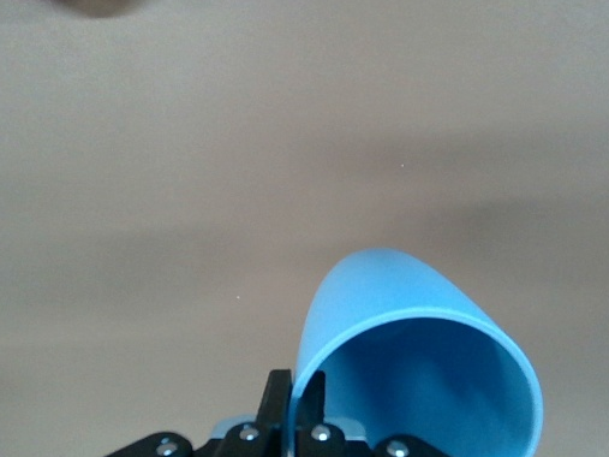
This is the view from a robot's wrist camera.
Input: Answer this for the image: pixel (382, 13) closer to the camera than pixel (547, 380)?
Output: Yes
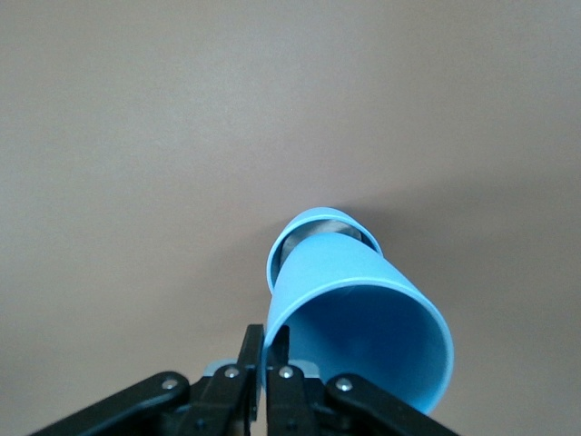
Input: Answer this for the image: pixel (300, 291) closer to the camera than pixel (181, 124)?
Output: Yes
